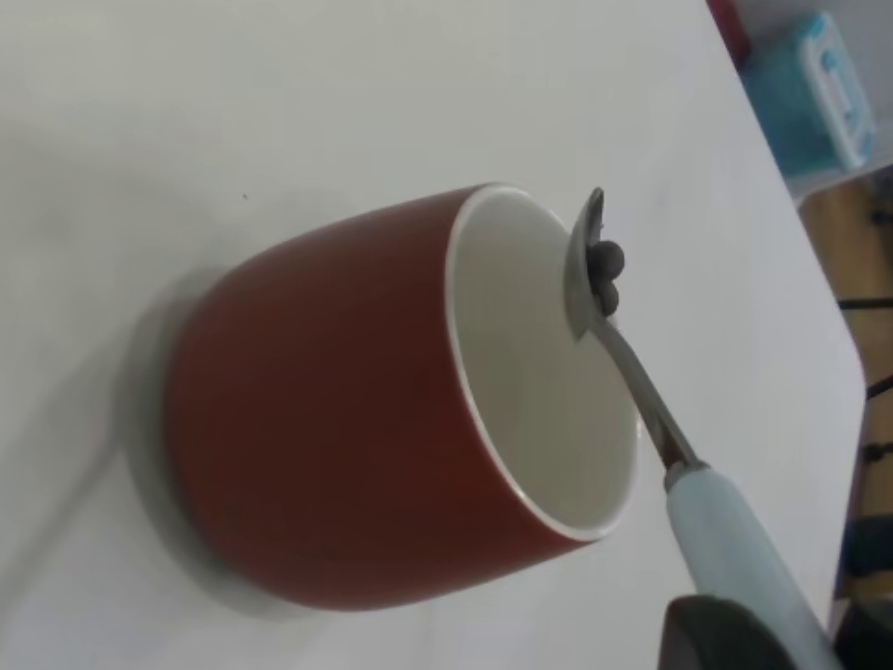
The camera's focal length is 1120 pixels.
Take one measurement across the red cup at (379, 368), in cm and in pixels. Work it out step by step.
True size ≈ 8.5 cm
Edge pixels: (331, 225), (453, 589)
Apparent size = √((453 - 331)² + (589 - 225)²) = 384 px
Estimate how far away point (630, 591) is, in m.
0.432
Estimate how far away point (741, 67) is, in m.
1.398
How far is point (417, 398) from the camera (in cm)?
21.6
